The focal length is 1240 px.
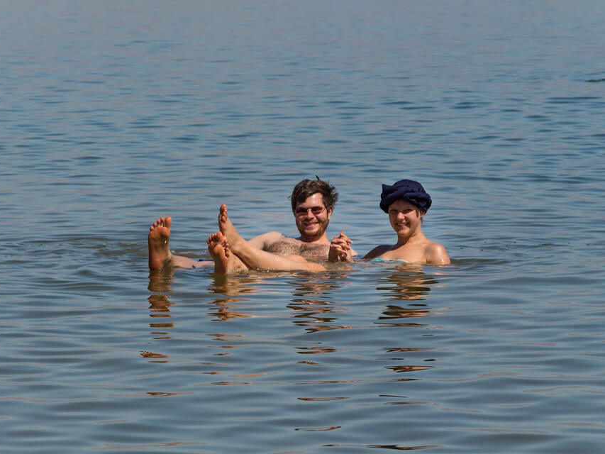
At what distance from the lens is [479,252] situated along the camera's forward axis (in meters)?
13.8

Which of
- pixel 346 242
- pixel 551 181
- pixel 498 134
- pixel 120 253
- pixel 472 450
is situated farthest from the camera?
pixel 498 134

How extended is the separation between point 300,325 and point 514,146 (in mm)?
12676

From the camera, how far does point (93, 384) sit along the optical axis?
814 cm

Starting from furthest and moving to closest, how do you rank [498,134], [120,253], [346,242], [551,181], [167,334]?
[498,134] → [551,181] → [120,253] → [346,242] → [167,334]

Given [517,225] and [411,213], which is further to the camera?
[517,225]

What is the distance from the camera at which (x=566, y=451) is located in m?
6.86

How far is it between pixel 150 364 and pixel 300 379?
112 centimetres

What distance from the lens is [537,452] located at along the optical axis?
22.5 feet

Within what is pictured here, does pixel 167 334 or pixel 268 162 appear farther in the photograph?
pixel 268 162

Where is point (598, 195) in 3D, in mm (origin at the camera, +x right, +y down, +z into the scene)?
(4107, -437, 17194)

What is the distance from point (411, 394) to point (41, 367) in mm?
2599

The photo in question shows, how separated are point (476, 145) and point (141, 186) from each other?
6.60 m

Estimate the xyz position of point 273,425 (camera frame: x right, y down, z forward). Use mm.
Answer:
(-171, 1168, 7277)

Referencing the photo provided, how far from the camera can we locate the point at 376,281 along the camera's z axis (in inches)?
466

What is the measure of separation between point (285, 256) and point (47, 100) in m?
17.9

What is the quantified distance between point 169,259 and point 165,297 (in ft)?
3.86

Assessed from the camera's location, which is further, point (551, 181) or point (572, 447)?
point (551, 181)

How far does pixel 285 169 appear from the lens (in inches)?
774

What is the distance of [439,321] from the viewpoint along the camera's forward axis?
10.0m

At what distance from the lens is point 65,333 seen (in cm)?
963

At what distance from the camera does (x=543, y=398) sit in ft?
25.5

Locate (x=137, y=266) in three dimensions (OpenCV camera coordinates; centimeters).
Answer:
(-173, 41, 1298)
